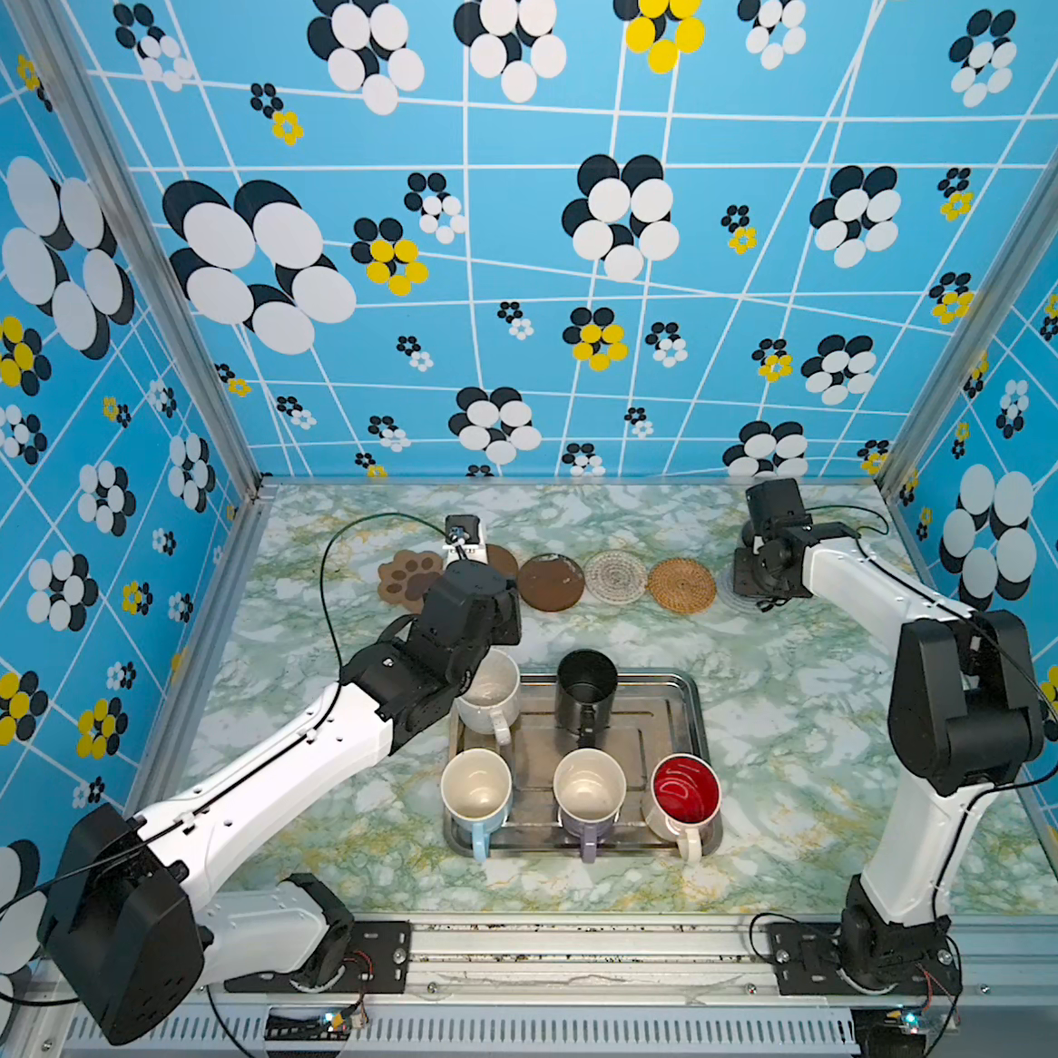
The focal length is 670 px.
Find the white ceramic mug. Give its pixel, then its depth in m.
(495, 691), 0.950 m
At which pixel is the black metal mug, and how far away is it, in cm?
(587, 680), 91.8 cm
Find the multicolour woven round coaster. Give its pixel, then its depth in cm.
(613, 578), 108.5 cm
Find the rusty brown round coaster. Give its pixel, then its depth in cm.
(551, 581), 108.9 cm
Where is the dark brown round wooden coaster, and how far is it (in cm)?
(500, 560), 111.3 cm
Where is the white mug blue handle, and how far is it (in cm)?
(476, 786), 86.1 cm
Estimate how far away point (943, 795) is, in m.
0.54
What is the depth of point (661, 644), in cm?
101.5
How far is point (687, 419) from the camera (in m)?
1.17
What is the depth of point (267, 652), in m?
1.01
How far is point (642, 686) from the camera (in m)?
0.97
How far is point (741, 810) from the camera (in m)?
0.86
